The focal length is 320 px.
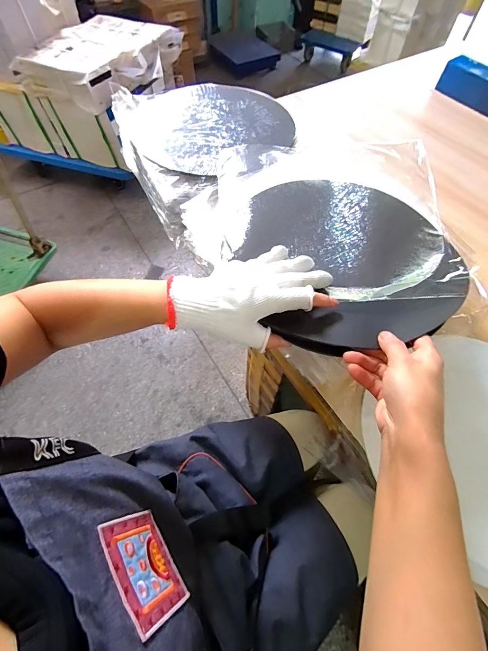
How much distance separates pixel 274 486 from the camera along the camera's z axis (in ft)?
1.875

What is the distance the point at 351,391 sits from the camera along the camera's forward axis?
43.1 centimetres

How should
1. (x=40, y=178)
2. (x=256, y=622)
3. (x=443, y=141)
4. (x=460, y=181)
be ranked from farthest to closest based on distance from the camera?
(x=40, y=178)
(x=443, y=141)
(x=460, y=181)
(x=256, y=622)

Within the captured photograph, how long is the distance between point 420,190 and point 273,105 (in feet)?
1.115

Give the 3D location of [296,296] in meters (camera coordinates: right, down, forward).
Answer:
(0.055, -0.030, 0.329)

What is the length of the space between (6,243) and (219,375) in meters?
1.111

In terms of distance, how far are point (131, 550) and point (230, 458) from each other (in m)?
0.272

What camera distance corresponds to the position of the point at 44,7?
4.462 ft

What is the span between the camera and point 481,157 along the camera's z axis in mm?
736

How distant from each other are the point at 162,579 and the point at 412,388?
0.263 m

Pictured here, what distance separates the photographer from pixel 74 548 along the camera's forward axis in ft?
0.739

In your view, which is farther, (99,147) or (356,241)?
(99,147)

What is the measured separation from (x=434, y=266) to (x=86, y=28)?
6.385ft

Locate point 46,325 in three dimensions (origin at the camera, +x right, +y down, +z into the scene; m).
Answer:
(-0.222, 0.000, 0.354)

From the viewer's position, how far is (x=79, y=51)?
1.366 metres

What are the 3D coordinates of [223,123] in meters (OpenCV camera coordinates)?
(-0.039, -0.379, 0.594)

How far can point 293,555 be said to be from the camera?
463 mm

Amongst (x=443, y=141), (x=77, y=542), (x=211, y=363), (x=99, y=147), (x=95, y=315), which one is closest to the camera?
(x=77, y=542)

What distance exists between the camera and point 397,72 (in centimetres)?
92.1

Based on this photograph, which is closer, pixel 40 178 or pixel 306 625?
pixel 306 625

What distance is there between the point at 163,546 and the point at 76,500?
4.03 inches

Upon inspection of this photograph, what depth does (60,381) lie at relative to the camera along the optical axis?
4.168ft

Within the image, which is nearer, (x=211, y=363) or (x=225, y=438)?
(x=225, y=438)
